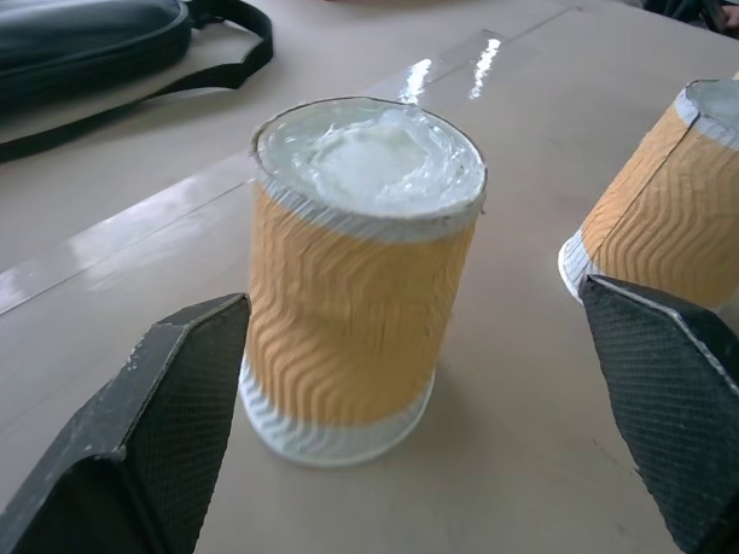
For point <150, 188> versus point <678, 263>, closer to the camera is point <678, 263>.
The distance between the camera and point <361, 118> comes out to 0.129 m.
Point <372, 239> and point <121, 64> differ in depth, and the closer of them is point <372, 239>.
Between point <720, 241> and point <174, 374>, the one lying at greater depth is point <720, 241>.
